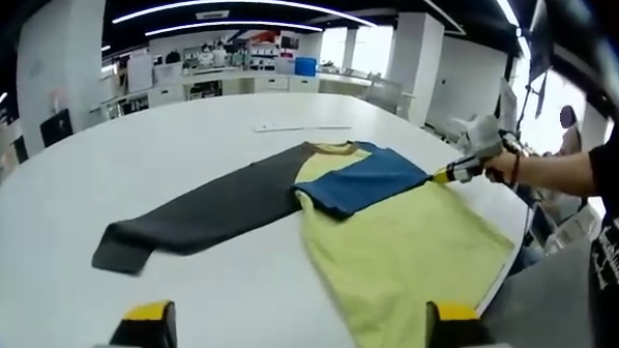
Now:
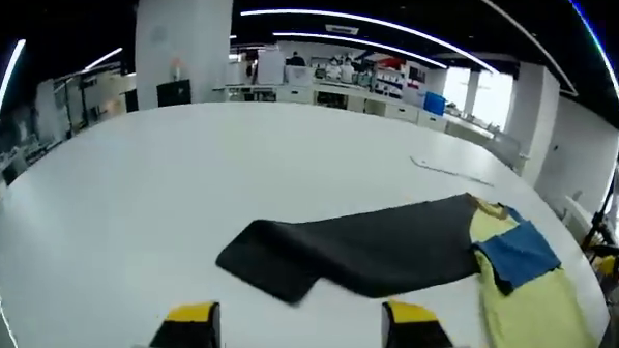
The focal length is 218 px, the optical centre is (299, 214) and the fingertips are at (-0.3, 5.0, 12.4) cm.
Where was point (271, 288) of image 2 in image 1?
[120, 269]
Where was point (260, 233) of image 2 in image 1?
[112, 233]
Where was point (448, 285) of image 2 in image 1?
[264, 228]
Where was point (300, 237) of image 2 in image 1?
[134, 227]
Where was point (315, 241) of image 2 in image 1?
[146, 227]
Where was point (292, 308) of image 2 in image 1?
[135, 277]
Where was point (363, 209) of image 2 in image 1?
[194, 187]
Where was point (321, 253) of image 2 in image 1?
[146, 234]
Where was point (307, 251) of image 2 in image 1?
[137, 236]
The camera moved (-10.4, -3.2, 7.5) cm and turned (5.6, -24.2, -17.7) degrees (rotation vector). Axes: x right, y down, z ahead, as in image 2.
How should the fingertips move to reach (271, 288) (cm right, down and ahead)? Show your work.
In image 1: (120, 269)
Lens distortion: too large to triangulate
Depth by eye ~ 18.2 cm
Right of the camera ~ -2.5 cm
Down from the camera ~ 6.5 cm
Offset = (right, down, depth) - fingertips = (-2.5, 6.5, 18.2) - (-0.3, 5.0, 12.4) = (-2.2, 1.5, 5.8) cm
Between the fingers? no
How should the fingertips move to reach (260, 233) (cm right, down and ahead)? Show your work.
In image 1: (112, 233)
Lens distortion: too large to triangulate
Depth by eye ~ 23.2 cm
Right of the camera = (x - centre x) * depth / focal length = (260 - 299) * 23.2 / 218 = -4.2 cm
Down from the camera = (y - centre y) * depth / focal length = (233 - 214) * 23.2 / 218 = 2.0 cm
Offset = (right, down, depth) - fingertips = (-4.2, 2.0, 23.2) - (-0.3, 5.0, 12.4) = (-3.9, -3.0, 10.8) cm
Between the fingers? no
